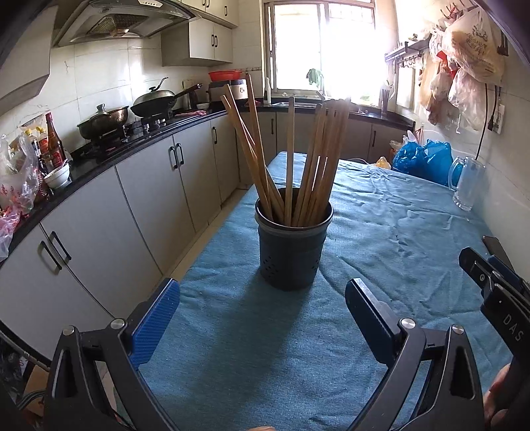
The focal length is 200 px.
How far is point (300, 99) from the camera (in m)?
1.728
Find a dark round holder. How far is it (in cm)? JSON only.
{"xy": [293, 247], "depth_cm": 19.4}
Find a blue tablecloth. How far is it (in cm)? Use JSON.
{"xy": [381, 232], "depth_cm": 32.4}
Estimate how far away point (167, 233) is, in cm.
105.9
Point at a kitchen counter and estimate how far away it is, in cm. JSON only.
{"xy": [109, 156], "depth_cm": 62.8}
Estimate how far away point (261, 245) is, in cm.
22.2
